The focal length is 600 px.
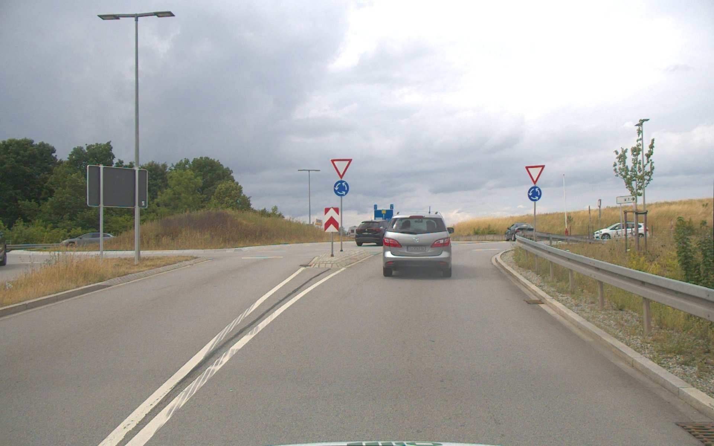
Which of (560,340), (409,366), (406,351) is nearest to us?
(409,366)

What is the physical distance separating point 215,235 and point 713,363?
116 ft

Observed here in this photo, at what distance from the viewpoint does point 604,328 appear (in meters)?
8.09

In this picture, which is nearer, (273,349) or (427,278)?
(273,349)

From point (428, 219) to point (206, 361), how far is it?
28.6ft

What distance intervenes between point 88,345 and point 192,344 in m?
1.20

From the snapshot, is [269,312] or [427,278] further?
[427,278]

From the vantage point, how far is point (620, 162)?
74.8ft

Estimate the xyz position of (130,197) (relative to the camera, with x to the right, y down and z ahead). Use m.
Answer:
(-6.80, -0.62, 17.58)

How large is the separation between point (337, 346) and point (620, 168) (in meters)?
18.9

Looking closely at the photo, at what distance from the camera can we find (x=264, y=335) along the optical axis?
7.99 meters

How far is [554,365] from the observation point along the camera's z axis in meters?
6.41

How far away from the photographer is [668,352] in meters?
6.72

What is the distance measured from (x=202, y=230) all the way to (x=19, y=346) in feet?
110

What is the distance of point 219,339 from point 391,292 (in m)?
5.44

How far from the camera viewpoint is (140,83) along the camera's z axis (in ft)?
67.0

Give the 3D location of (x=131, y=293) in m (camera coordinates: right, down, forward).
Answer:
(-4.71, 1.43, 12.20)

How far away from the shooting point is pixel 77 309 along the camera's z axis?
9.98 meters

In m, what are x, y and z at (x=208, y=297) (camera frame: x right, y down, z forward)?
(-2.98, 1.44, 11.56)

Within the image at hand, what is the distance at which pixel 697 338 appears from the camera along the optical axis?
7141 millimetres

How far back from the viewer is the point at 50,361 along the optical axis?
638 cm

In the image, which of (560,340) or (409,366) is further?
(560,340)

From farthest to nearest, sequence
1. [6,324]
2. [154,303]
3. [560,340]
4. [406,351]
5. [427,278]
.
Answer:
[427,278] > [154,303] > [6,324] > [560,340] > [406,351]
